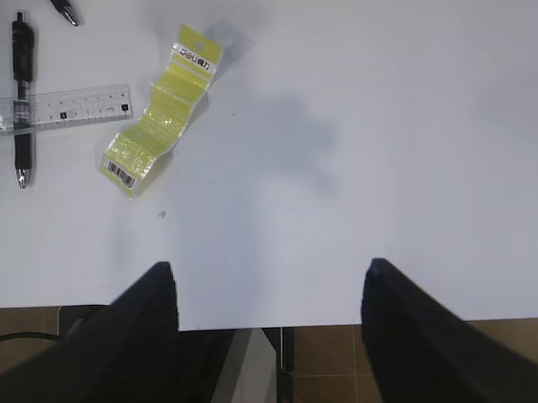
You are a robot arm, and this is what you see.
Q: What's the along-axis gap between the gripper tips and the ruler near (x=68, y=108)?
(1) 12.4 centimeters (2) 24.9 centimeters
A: 2
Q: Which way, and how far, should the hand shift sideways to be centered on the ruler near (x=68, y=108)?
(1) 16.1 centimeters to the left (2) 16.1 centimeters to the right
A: 1
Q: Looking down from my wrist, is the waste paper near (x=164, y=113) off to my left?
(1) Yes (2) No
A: 1
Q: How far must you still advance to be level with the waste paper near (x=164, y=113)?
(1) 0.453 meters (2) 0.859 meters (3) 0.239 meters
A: 3
